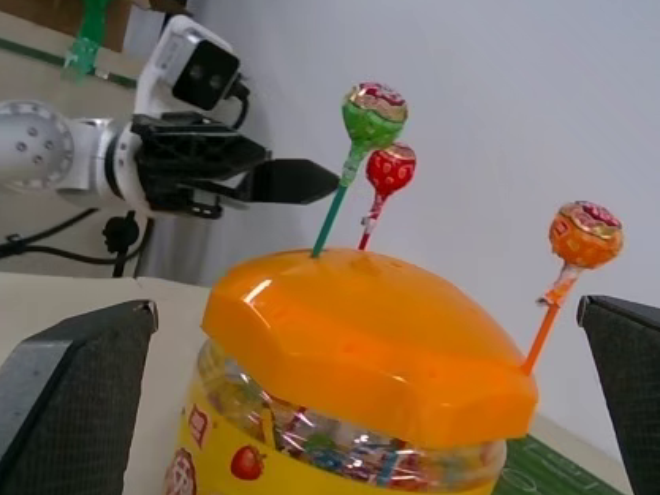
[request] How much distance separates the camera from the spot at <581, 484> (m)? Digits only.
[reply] 0.613
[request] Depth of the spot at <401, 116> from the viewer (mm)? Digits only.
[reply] 260
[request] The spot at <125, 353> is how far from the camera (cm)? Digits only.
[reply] 8.9
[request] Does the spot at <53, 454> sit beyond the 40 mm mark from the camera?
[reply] yes
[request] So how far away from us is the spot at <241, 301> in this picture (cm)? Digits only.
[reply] 23.6
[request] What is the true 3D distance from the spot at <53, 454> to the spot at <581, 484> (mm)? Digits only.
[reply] 653
